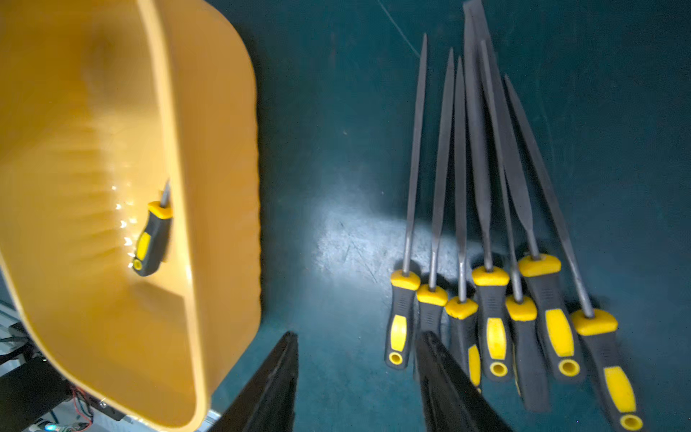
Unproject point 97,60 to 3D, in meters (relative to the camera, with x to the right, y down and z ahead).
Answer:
(-0.179, -0.103, 0.174)

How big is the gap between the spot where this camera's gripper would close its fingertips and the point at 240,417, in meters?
0.043

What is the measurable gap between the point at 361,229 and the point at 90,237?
215 millimetres

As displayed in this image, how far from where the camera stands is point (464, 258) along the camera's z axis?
13.3 centimetres

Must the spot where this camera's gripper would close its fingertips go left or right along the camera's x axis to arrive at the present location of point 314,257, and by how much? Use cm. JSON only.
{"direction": "left", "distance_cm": 2.2}

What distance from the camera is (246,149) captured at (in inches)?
5.34

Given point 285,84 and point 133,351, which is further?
point 133,351

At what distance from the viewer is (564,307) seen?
0.118 meters

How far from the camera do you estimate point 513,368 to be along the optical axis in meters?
0.129

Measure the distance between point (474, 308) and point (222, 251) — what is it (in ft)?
0.452

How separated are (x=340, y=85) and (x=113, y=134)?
7.51 inches

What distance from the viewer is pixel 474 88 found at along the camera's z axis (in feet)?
0.376

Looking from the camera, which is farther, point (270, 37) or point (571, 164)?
point (270, 37)

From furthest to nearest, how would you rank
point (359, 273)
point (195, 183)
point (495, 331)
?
point (359, 273)
point (495, 331)
point (195, 183)

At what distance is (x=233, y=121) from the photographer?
0.399 ft

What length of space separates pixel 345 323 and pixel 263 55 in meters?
0.169

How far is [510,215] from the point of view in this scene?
12.1cm

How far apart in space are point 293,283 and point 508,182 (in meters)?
0.144

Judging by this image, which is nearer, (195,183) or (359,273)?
(195,183)

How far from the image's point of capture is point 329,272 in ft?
0.537

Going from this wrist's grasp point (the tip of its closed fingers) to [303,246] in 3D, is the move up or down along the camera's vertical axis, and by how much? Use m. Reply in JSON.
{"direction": "up", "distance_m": 0.030}

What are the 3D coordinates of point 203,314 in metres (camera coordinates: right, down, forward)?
(-0.069, 0.046, 0.118)

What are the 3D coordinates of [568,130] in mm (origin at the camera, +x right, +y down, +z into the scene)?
(102, -36, 111)

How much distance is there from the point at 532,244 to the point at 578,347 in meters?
0.050

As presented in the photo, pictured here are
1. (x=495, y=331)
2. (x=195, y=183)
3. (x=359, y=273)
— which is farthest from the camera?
(x=359, y=273)

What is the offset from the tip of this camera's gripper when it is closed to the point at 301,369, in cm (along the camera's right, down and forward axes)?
(-3.6, 6.5, 9.7)

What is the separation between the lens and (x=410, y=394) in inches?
6.57
